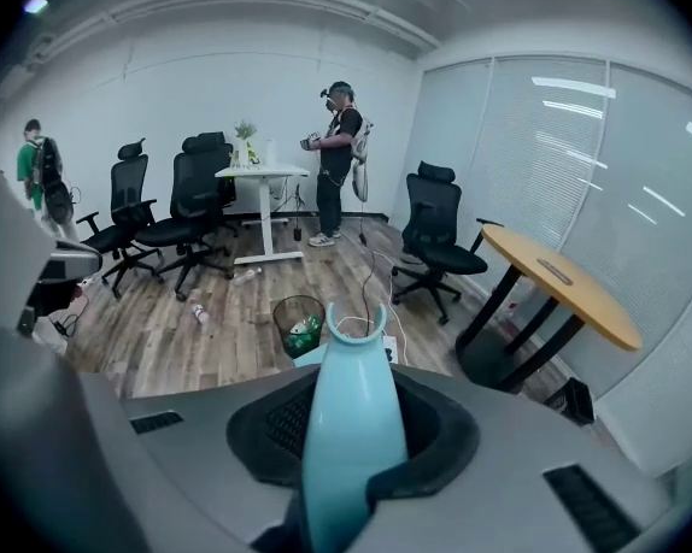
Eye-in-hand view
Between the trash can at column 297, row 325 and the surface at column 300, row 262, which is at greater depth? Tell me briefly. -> the surface at column 300, row 262
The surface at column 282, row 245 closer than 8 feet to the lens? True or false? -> True.
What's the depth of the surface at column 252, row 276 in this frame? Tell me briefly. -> Roughly 4 feet.
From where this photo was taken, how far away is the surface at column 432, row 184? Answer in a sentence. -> That's 4 feet.
